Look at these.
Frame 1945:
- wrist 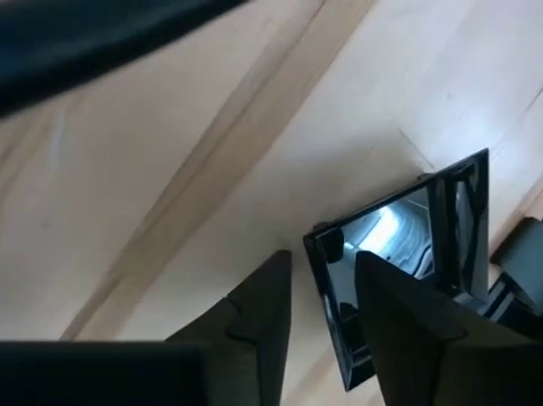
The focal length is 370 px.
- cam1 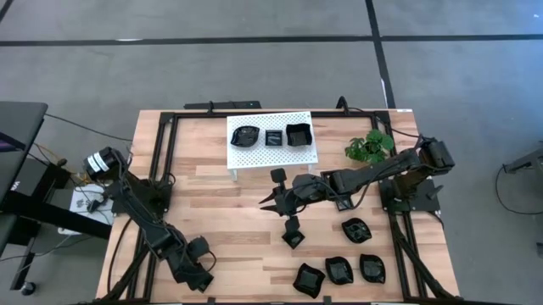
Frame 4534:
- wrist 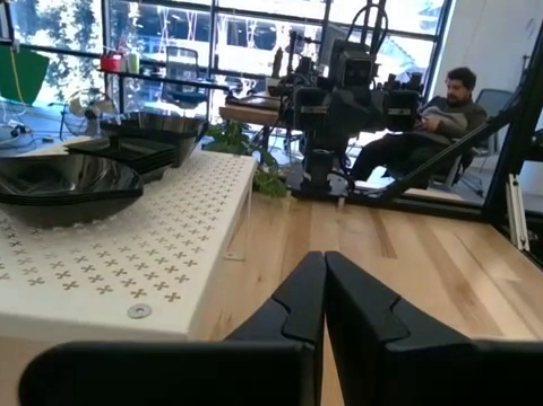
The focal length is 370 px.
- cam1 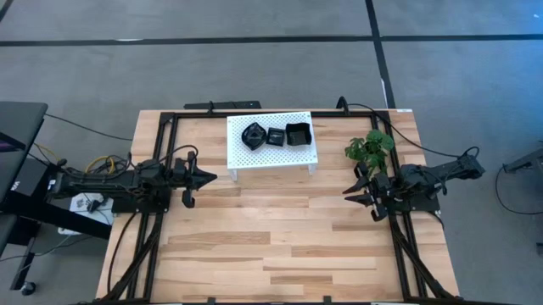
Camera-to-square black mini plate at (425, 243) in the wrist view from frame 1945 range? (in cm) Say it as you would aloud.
Eleven centimetres.
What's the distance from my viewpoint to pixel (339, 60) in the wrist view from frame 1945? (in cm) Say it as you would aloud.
Nine centimetres.
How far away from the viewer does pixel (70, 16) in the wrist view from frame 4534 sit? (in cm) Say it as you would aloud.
Four hundred sixteen centimetres.
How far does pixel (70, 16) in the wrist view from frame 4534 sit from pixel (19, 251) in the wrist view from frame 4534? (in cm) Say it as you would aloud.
Four hundred ninety-four centimetres.
